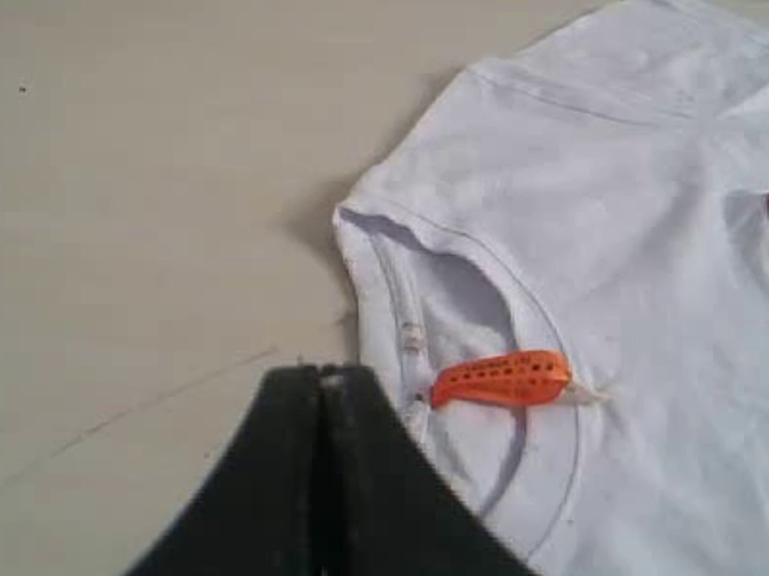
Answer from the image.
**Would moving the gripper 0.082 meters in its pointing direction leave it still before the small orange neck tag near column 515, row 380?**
yep

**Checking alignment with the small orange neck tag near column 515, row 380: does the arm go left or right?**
right

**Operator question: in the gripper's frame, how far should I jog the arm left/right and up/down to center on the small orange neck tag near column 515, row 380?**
right by 0.071 meters / down by 0.111 meters

